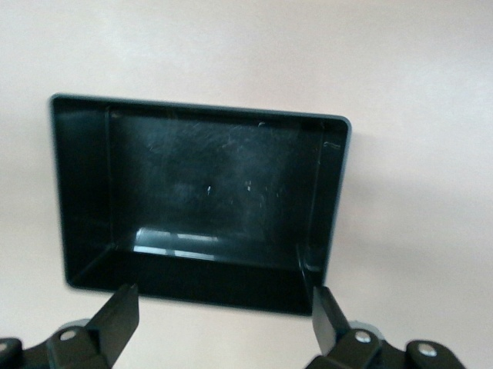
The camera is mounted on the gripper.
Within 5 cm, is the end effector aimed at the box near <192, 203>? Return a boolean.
False
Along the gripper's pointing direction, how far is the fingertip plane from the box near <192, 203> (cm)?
About 26.3 cm along the axis.
